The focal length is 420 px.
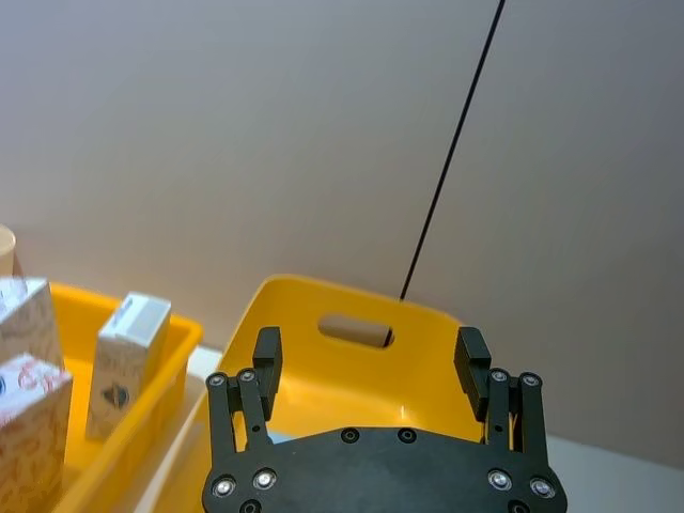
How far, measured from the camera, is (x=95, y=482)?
0.23 meters

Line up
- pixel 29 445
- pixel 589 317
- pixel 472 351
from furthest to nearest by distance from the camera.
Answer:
pixel 589 317 → pixel 29 445 → pixel 472 351

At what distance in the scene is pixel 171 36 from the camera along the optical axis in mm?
356

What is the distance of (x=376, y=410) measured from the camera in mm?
443

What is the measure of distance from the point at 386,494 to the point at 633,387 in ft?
1.52

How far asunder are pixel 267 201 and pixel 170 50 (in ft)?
0.50

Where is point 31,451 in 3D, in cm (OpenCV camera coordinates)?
(-17.9, 11.2, 23.9)

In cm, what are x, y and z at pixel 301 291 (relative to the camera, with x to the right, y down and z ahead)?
(-4.1, 3.4, 41.5)

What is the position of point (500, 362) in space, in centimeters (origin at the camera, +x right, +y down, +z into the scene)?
(16.9, 11.5, 45.1)

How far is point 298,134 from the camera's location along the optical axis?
37.9cm

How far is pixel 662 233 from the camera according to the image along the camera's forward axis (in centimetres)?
38.6

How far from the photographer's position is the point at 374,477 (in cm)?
10.7

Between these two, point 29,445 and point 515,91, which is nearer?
point 29,445

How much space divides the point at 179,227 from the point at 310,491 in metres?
0.36

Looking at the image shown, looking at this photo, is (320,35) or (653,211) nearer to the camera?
(320,35)

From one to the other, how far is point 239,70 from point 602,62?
0.994 ft

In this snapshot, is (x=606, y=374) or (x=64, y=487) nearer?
(x=64, y=487)

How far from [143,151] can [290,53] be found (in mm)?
165

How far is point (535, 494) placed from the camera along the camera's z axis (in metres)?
0.11

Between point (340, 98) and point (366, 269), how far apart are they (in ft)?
0.54

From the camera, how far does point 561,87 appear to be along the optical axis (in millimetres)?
350

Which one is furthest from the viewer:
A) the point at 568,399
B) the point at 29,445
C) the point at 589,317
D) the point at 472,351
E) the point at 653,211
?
the point at 568,399

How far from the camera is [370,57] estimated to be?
35.2cm
